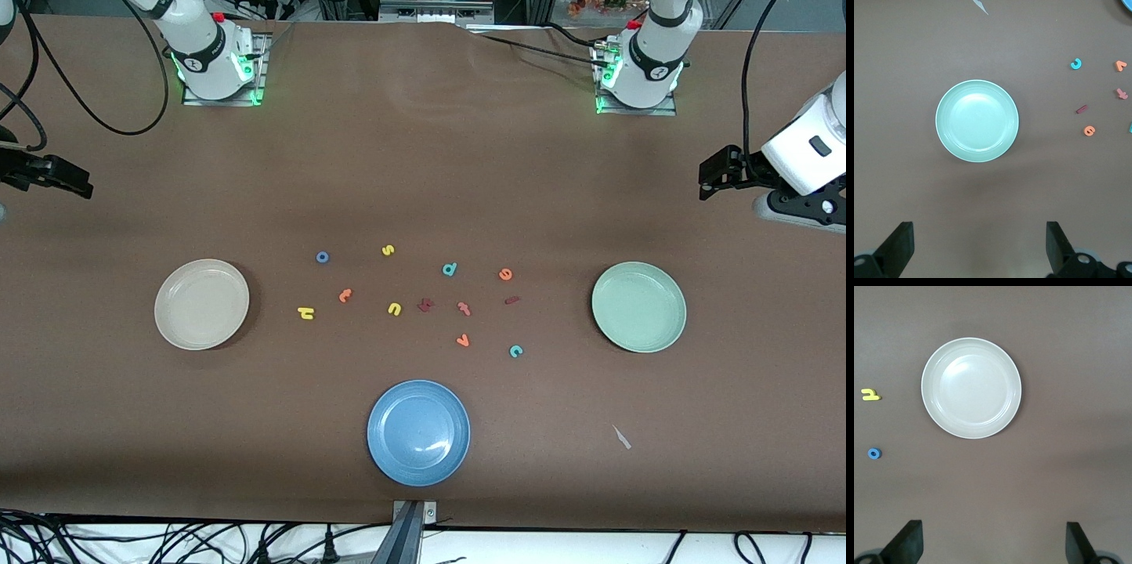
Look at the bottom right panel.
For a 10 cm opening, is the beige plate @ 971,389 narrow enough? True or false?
false

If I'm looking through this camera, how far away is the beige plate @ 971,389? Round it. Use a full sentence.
From the viewpoint of this photo, the beige plate @ 971,389 is 50 cm away.

